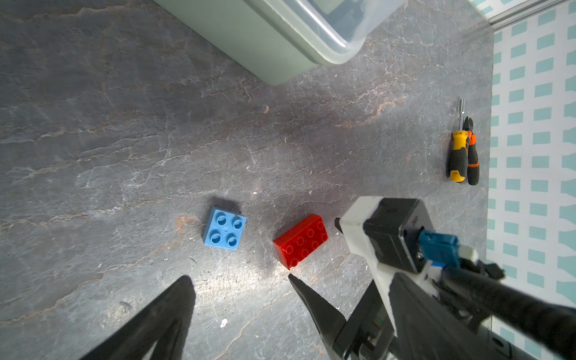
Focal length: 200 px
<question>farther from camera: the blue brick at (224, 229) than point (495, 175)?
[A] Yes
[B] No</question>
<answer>[B]</answer>
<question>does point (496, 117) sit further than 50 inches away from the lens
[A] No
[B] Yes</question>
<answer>[A]</answer>
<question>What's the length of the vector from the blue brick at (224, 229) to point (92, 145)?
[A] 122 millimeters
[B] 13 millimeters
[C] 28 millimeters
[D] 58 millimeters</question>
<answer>[A]</answer>
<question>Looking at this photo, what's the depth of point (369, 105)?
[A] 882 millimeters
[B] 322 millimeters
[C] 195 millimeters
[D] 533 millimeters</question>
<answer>[B]</answer>
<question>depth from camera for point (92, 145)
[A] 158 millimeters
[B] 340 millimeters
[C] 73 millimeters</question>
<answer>[A]</answer>
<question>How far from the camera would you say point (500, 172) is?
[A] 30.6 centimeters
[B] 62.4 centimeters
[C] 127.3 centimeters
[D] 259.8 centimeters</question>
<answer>[B]</answer>
